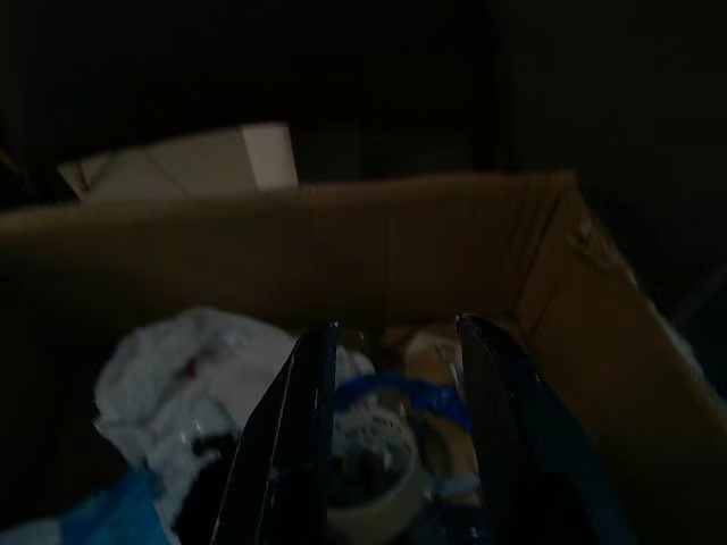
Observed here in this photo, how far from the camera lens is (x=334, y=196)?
0.336 meters

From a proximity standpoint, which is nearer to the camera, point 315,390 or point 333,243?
point 315,390

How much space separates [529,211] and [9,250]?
0.387 m

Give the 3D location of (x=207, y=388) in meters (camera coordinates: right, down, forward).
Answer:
(-0.113, 0.088, 0.331)

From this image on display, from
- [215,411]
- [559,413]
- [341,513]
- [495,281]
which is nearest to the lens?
[559,413]

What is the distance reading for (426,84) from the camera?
1.397 ft

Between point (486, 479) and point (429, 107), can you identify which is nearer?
point (486, 479)

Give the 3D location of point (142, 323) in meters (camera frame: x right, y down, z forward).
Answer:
(-0.196, 0.050, 0.407)

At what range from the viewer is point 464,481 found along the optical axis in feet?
0.977

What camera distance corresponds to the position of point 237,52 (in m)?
0.389

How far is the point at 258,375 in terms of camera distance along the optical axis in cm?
33.4

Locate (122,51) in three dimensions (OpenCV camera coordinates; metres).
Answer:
(-0.196, -0.175, 0.372)

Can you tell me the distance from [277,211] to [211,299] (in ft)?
0.370

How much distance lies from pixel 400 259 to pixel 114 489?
25.7 cm

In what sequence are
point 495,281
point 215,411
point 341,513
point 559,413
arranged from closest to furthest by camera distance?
point 559,413
point 341,513
point 215,411
point 495,281

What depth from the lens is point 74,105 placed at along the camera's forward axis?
382mm

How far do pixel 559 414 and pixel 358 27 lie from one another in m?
0.395

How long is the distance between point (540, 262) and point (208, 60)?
1.082ft

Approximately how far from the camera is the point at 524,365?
84mm

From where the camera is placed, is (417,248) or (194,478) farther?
(417,248)

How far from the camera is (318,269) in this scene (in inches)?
15.09

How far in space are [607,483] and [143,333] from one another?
37.2 cm

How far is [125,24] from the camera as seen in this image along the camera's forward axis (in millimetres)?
363
